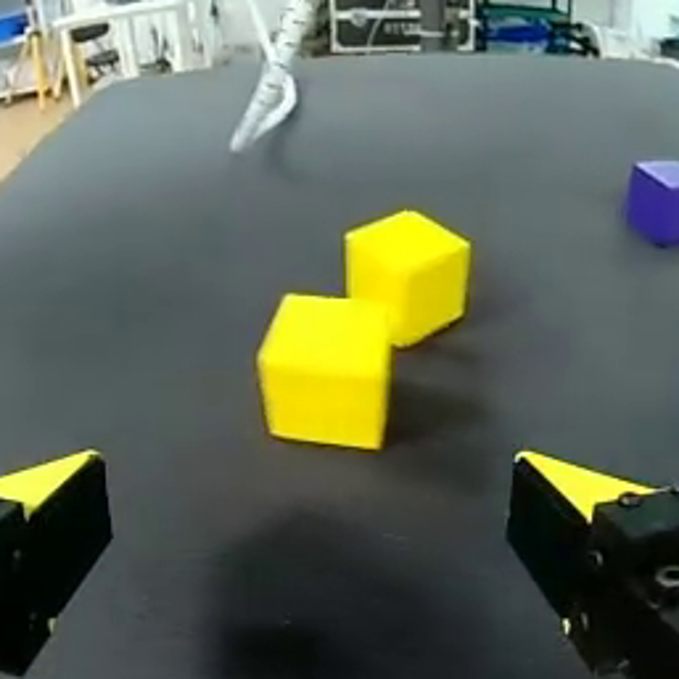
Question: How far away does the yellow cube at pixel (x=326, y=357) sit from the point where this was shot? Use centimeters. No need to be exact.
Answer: 14 cm.

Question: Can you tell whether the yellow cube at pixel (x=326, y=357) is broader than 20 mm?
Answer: yep

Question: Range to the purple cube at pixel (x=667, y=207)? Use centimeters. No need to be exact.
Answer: It's about 22 cm away.

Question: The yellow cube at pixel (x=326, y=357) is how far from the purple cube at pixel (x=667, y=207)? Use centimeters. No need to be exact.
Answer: The distance is about 18 cm.

